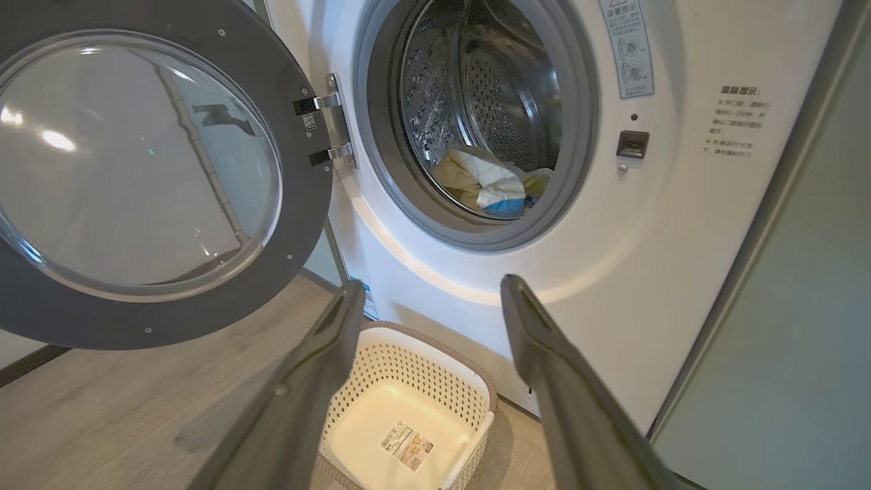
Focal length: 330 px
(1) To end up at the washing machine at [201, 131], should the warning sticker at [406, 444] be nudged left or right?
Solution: left
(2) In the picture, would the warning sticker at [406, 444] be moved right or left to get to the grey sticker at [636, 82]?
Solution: right
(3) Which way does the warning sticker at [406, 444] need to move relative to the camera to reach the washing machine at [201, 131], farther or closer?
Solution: closer
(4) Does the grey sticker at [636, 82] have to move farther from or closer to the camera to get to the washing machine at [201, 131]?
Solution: farther
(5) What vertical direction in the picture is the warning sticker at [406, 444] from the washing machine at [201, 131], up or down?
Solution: down
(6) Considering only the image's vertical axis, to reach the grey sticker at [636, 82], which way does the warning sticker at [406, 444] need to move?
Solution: up
